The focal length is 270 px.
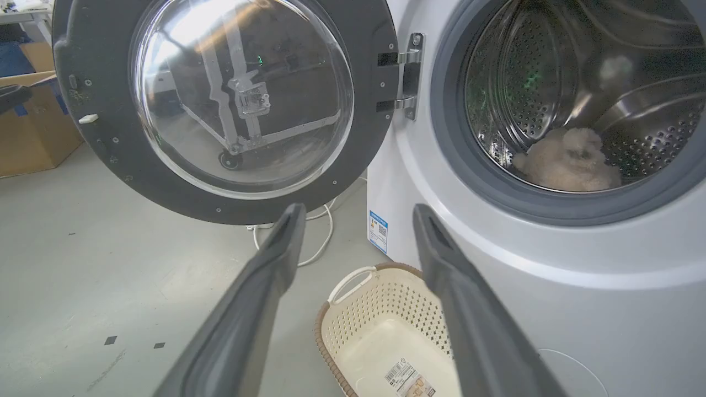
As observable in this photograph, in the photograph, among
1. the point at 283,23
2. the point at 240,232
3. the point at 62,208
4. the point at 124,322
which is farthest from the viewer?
the point at 62,208

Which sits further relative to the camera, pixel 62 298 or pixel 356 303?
pixel 62 298

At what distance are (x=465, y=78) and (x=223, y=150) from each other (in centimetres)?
39.1

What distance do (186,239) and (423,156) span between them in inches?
30.36

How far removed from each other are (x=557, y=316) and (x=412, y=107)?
0.405 meters

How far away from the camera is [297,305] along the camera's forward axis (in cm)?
64.6

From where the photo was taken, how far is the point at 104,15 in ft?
0.930

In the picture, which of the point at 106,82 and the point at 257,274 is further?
the point at 106,82

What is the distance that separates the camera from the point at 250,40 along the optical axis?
12.35 inches

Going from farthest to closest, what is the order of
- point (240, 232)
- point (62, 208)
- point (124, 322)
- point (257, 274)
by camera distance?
point (62, 208), point (240, 232), point (124, 322), point (257, 274)

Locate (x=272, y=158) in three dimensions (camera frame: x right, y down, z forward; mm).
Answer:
(-112, -54, 385)

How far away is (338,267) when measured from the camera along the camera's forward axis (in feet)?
2.424

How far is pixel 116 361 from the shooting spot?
53.7 centimetres

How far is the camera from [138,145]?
364mm

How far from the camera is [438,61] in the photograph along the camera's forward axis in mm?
417

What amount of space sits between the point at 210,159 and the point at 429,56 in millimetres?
369

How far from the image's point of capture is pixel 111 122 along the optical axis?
0.339 meters

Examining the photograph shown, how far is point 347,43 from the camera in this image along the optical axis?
0.379m

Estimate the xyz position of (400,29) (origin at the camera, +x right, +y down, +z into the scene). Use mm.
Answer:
(81, -274, 436)

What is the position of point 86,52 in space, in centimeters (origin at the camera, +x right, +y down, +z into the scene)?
(-30.7, -16.7, 29.5)

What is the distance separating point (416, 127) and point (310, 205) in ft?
0.810

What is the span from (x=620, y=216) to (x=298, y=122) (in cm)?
41.2

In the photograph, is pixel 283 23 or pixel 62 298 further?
pixel 62 298
